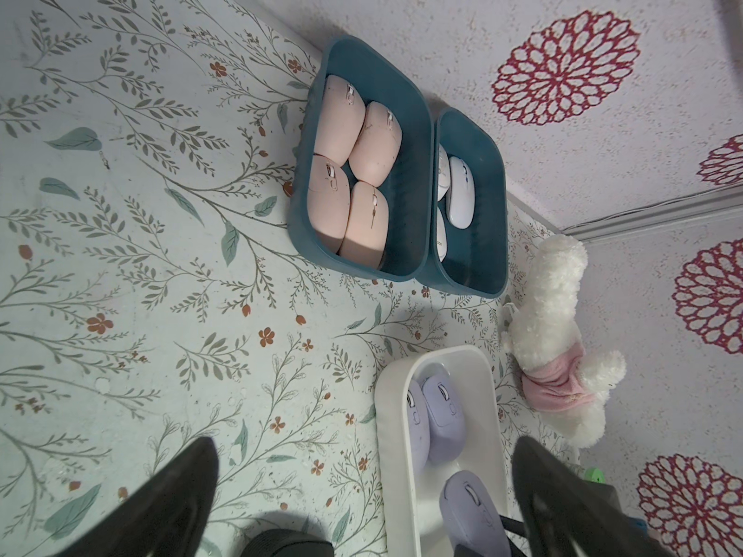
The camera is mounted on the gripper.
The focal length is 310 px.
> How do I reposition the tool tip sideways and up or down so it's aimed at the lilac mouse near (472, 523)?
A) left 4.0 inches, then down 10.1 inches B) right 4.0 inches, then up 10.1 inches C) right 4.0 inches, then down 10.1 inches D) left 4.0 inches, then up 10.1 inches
C) right 4.0 inches, then down 10.1 inches
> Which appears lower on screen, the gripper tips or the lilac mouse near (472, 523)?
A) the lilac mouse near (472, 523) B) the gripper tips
A) the lilac mouse near (472, 523)
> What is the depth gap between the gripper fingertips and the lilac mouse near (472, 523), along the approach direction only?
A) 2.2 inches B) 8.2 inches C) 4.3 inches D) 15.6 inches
C) 4.3 inches
